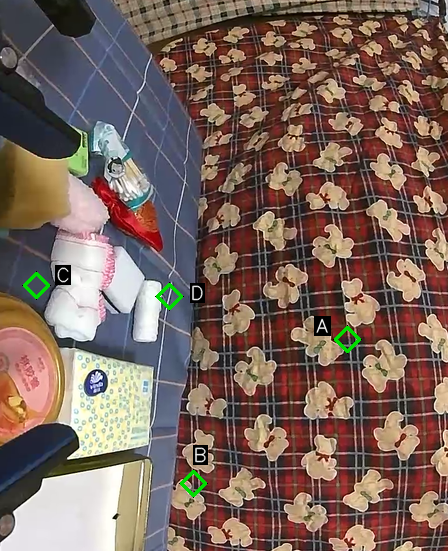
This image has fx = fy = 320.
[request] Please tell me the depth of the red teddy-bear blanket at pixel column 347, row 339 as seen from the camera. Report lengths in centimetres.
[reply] Estimated at 46.1 centimetres.
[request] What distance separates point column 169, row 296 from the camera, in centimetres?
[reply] Depth: 49.9 centimetres.
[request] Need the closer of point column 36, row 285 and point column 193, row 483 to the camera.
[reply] Point column 36, row 285, it seems.
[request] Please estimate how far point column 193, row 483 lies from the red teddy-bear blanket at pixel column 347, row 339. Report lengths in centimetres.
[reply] Around 35.1 centimetres, point to point.
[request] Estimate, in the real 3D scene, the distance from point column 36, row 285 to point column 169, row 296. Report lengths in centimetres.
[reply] Looks like 26.3 centimetres.
